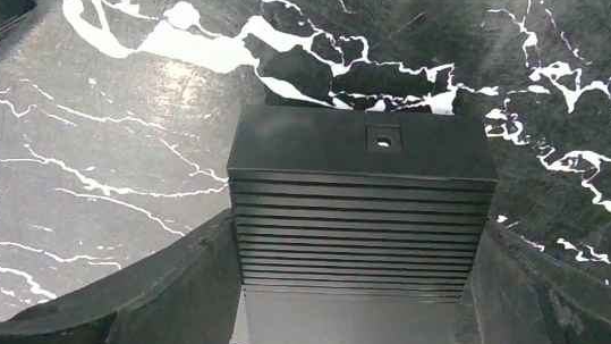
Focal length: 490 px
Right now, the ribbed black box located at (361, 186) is 32 mm from the gripper tips.
